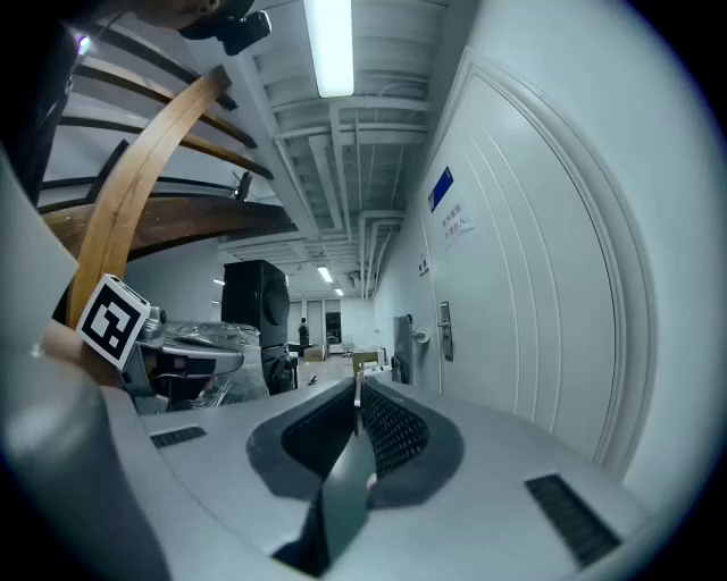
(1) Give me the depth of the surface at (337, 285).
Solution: 442 cm
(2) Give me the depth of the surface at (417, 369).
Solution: 155 cm
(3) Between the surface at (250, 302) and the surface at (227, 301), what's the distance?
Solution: 28 cm
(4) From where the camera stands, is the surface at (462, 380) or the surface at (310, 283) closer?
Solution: The surface at (462, 380)
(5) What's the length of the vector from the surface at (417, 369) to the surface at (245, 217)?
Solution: 196 cm
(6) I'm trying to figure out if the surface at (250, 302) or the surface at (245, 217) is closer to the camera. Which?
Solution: The surface at (245, 217)
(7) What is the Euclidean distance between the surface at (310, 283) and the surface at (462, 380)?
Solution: 417 cm
